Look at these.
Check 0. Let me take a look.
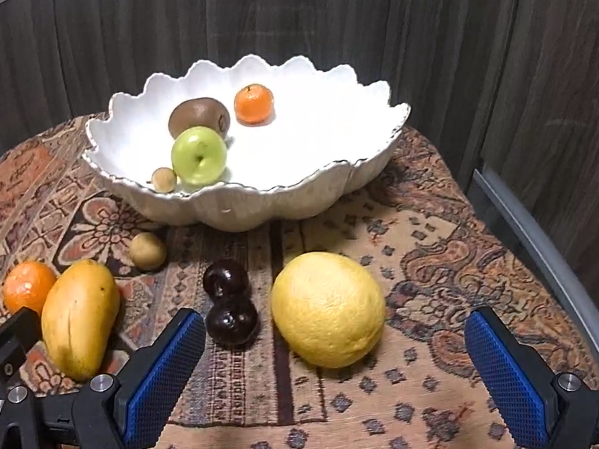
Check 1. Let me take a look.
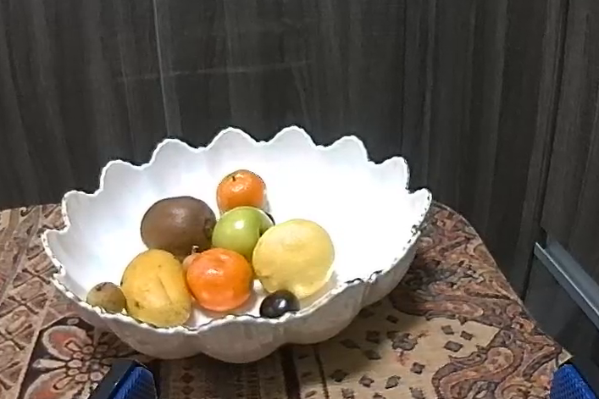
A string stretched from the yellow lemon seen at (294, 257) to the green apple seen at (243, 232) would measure 2.2 inches.
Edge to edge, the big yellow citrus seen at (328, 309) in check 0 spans 2.0 inches.
